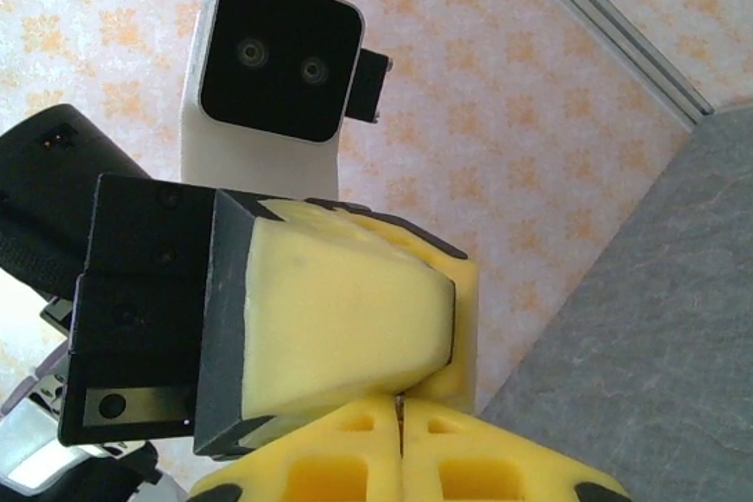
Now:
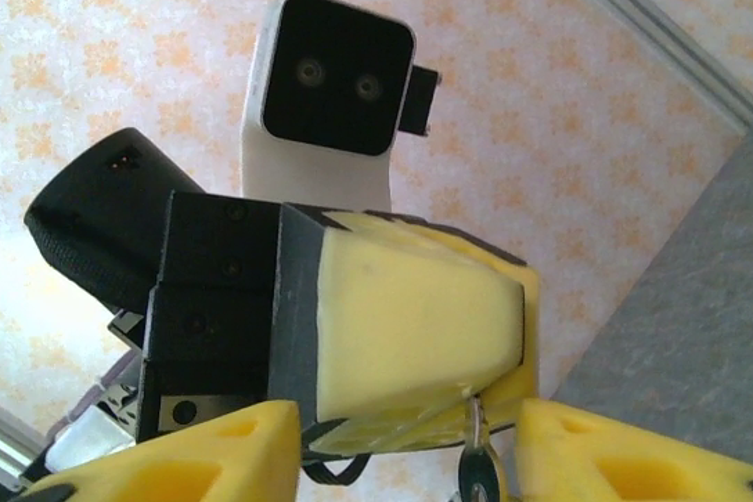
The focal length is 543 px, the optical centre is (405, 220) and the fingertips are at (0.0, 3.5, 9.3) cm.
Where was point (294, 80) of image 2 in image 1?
[235, 61]
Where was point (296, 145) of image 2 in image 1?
[238, 129]
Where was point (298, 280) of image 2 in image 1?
[228, 271]
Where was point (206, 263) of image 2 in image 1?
[139, 246]
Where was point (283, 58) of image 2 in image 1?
[222, 37]
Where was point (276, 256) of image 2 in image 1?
[209, 245]
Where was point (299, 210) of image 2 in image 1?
[233, 198]
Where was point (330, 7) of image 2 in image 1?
out of view
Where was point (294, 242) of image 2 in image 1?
[226, 231]
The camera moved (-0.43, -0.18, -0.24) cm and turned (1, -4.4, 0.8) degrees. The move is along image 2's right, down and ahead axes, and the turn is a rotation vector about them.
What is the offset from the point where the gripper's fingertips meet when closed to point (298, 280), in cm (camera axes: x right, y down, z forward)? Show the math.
Match in image 1: (228, 271)
Lens distortion: small
With the camera's turn undone = (228, 271) rotated by (-1, 4.4, -0.8) degrees = (274, 282)
Parallax in x = 274 - 298 = -24 px
Pixels from centre = 274 - 405 = -131 px
Depth = (focal length × move right - pixels from centre × move ahead) / parallax = (543 × (-0.43) - (-131) × (-0.24)) / (-24) = (-233.49 - 31.44) / (-24) = -264.93 / (-24) = 11.0 cm
Right of the camera = (x - centre x) × depth / focal length = (298 - 405) × 11.0 / 543 = -2.2 cm
Down from the camera = (y - centre y) × depth / focal length = (280 - 220) × 11.0 / 543 = 1.2 cm
From the fingertips = (right, down, depth) - fingertips = (-2.2, 1.2, 11.0) - (0.0, 3.5, 9.3) = (-2.2, -2.3, 1.7) cm
Would the fingertips close on that exact spot? no
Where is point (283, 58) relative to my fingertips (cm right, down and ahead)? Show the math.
Match in image 1: (222, 37)
Lens distortion: small
With the camera's turn undone = (222, 37) rotated by (-1, 4.4, -0.8) degrees = (266, 54)
Parallax in x = 266 - 283 = -17 px
Pixels from centre = 266 - 405 = -139 px
Depth = (focal length × move right - pixels from centre × move ahead) / parallax = (543 × (-0.43) - (-139) × (-0.24)) / (-17) = (-233.49 - 33.36) / (-17) = -266.85 / (-17) = 15.7 cm
Right of the camera = (x - centre x) × depth / focal length = (283 - 405) × 15.7 / 543 = -3.5 cm
Down from the camera = (y - centre y) × depth / focal length = (58 - 220) × 15.7 / 543 = -4.7 cm
From the fingertips = (right, down, depth) - fingertips = (-3.5, -4.7, 15.7) - (0.0, 3.5, 9.3) = (-3.5, -8.2, 6.4) cm
Would the fingertips close on that exact spot? no
